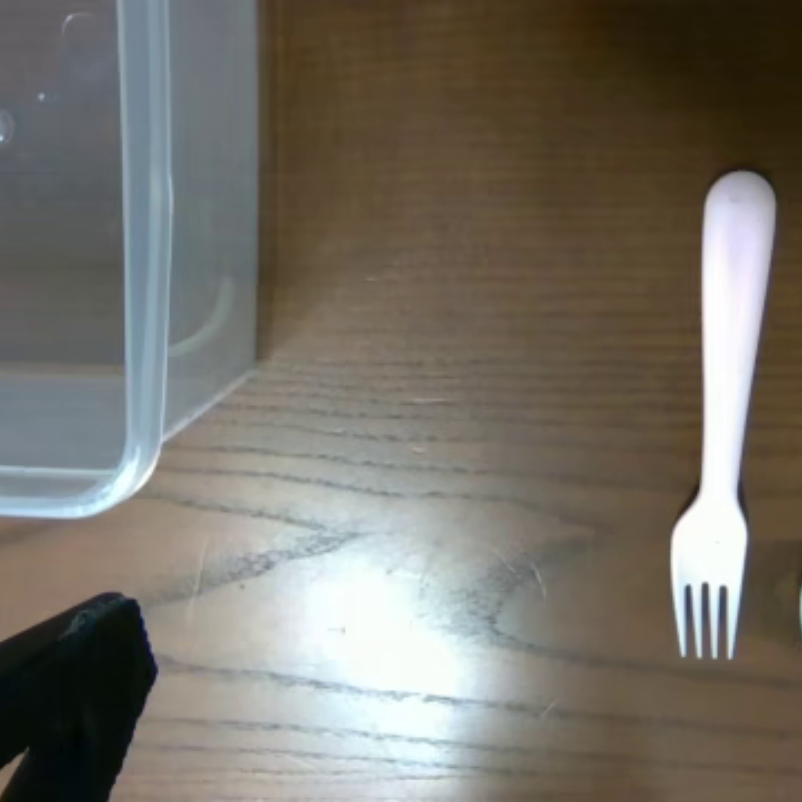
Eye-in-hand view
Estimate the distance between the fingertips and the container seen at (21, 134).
The container seen at (21, 134) is 24 cm away.

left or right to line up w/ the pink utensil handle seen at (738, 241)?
Right for the pink utensil handle seen at (738, 241).

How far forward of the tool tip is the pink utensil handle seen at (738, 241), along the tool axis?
I'd say 15 cm.

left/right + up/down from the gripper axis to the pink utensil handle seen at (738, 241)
It's 8 cm right and 2 cm up.

